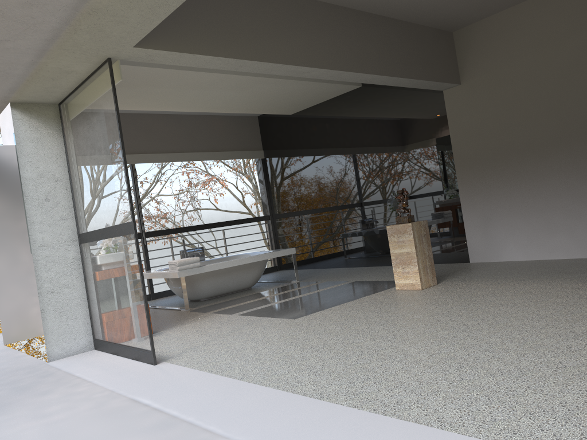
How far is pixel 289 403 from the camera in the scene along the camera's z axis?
2545mm

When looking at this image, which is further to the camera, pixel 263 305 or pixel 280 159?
pixel 280 159

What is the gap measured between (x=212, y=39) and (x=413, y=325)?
2746 millimetres

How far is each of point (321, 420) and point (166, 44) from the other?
9.57ft

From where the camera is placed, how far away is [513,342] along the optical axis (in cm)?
298

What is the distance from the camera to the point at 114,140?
4.82 meters

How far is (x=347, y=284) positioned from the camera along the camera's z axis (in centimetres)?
647

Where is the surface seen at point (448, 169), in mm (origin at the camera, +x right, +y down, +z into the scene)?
(2082, -605, 6824)

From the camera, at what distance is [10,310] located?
5.89 meters

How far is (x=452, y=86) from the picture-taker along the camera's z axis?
6594 mm

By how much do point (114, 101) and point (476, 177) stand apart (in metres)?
4.61

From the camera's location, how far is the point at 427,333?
3492 mm

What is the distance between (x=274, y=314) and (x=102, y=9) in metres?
3.21

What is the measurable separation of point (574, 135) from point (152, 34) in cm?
456

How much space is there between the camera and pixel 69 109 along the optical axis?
16.8 feet

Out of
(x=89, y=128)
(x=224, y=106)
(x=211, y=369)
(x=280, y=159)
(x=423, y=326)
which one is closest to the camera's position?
(x=211, y=369)

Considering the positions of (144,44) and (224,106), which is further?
(224,106)

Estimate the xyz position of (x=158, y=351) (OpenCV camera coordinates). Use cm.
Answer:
(-112, 113, 422)

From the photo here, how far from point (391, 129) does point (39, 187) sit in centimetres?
482

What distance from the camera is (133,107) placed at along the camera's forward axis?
701 centimetres

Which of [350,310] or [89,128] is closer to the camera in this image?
[350,310]

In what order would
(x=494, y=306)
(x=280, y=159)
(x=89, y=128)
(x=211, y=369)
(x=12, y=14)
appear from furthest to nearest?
1. (x=280, y=159)
2. (x=89, y=128)
3. (x=494, y=306)
4. (x=211, y=369)
5. (x=12, y=14)

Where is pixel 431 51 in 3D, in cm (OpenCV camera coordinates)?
(168, -199, 619)
